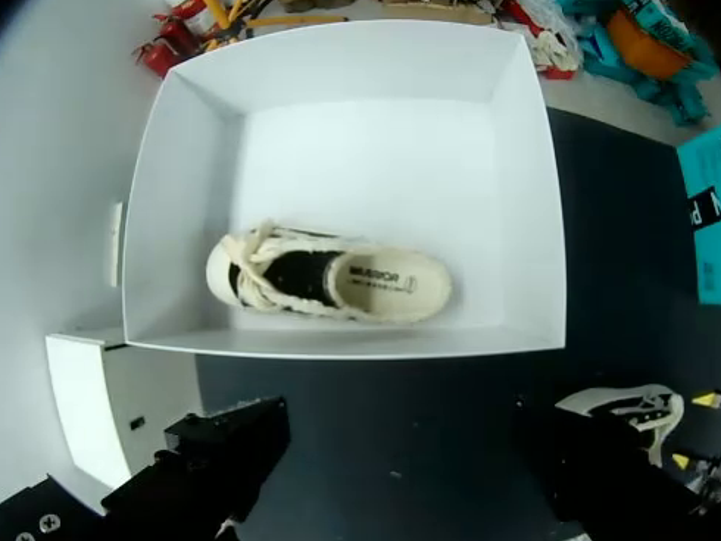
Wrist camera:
At what distance from the camera does the point at (465, 422) appear (meters)? Answer in a sentence.
The point at (465, 422) sits 0.320m from the camera.
I need to know which of the point at (559, 244) and the point at (290, 509) is farther from the camera. Answer in a sentence.
Ranking the point at (559, 244) and the point at (290, 509) by depth, the farther comes out as the point at (290, 509).
Depth estimate for the point at (473, 41), please. Measure in meters. Answer in a sentence.
In this image, the depth of the point at (473, 41) is roughly 0.233m.
How far is the point at (611, 144) from me, looking through this camera (meters)? Answer in a sentence.
The camera's distance to the point at (611, 144) comes out to 0.321m.
What distance separates the point at (196, 272) from the camera (meters)? Answer in a sentence.
From the viewpoint of this photo, the point at (196, 272) is 0.354m away.
What is the depth value of the point at (487, 231) (meters)? Answer in a sentence.
From where the picture was taken, the point at (487, 231) is about 0.332m away.
Say how far the point at (196, 272) is from the point at (559, 244). Measure in meters. Answer in a sentence.
The straight-line distance between the point at (196, 272) and the point at (559, 244) is 0.387m.
How much is the distance from the point at (290, 509) to the point at (465, 422) (meters)? Answer in a sentence.
The segment joining the point at (290, 509) and the point at (465, 422) has a length of 0.278m.
